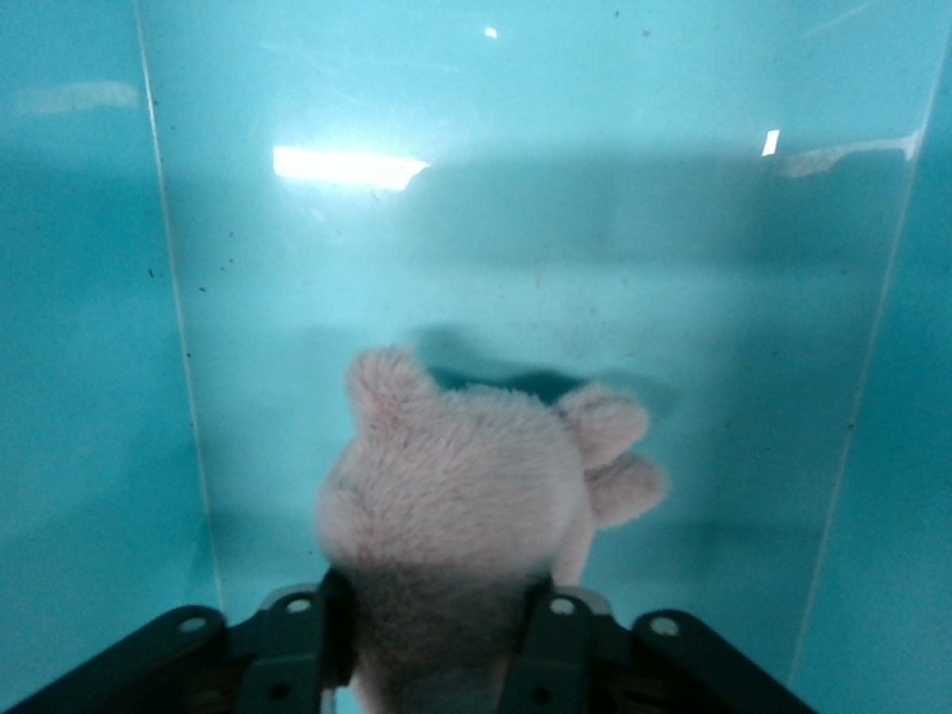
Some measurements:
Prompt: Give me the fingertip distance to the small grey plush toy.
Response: It measures 49 mm.

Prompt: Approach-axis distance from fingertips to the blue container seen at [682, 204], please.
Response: 12 mm in the pointing direction.

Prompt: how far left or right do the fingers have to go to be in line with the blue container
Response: Something like 69 mm right.

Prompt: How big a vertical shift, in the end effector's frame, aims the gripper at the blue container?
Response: Go 108 mm up.

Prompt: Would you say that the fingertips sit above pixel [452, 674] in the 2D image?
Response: Yes.

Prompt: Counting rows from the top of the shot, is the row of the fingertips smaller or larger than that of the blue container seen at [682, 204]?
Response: The row number is larger for the fingertips.

